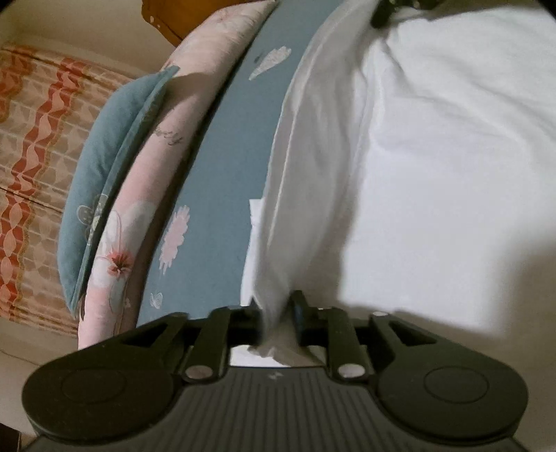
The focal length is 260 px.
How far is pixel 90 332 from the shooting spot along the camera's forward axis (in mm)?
546

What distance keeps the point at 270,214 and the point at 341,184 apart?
5.2 cm

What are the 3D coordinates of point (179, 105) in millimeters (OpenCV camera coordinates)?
(-237, -319, 548)

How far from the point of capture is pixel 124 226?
54.3 cm

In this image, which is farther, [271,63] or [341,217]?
[271,63]

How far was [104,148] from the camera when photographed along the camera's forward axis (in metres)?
0.507

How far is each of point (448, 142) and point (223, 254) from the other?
25.6 centimetres

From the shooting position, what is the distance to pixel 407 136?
13.5cm

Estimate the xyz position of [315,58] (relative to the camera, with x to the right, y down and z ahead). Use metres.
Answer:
(0.027, -0.119, 0.143)

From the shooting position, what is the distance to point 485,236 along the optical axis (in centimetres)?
9.1

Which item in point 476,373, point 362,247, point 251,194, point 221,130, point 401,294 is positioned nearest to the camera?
point 476,373

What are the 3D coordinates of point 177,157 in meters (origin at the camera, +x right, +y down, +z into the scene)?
(-0.237, -0.189, 0.578)

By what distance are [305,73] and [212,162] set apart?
33.9cm

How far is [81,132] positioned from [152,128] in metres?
1.700

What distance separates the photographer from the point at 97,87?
148.2cm

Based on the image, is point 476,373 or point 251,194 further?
point 251,194

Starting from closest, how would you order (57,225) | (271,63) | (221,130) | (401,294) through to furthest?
(401,294) < (271,63) < (221,130) < (57,225)

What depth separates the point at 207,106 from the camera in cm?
59.3

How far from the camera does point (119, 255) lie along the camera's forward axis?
1.792 feet

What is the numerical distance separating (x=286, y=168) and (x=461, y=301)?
11.3cm

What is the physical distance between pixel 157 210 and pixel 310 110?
55.0cm

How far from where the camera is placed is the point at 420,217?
12.2cm
